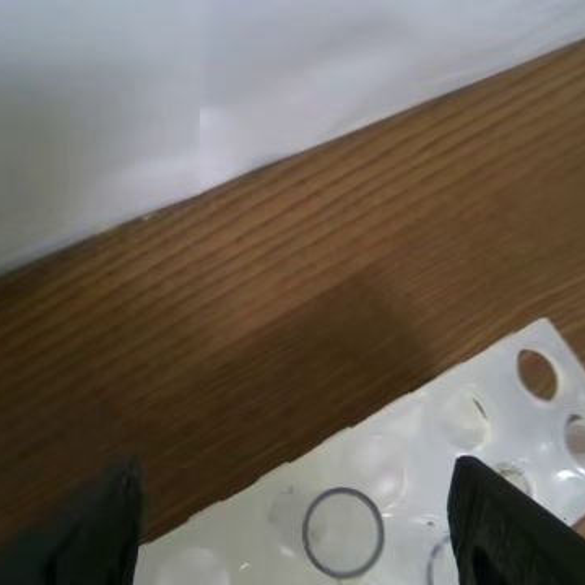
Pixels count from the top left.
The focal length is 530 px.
Question: What's the horizontal offset of the rack at (434, 460) from the tool tip in this view, in m? Tell me briefly.
Answer: About 0.040 meters to the right, I think.

Question: Range to the rack at (434, 460), in m? Tell me briefly.
Answer: Somewhere near 0.154 meters.

